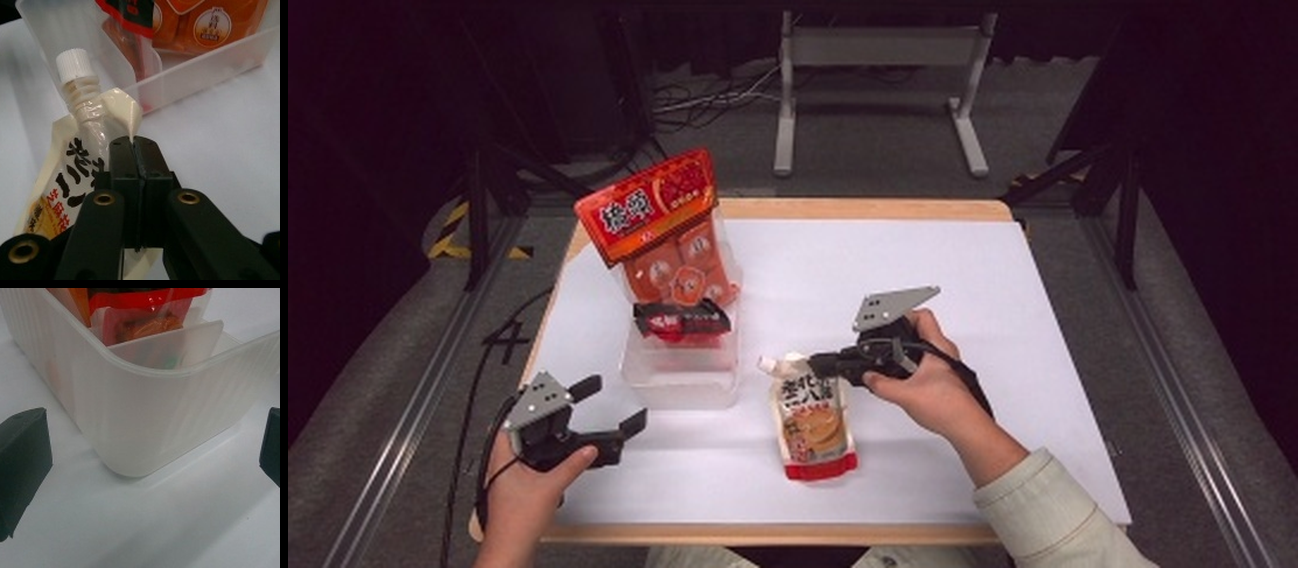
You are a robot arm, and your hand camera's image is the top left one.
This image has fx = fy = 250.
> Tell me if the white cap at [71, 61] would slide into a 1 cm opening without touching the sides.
No
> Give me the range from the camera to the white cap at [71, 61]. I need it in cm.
15.3 cm
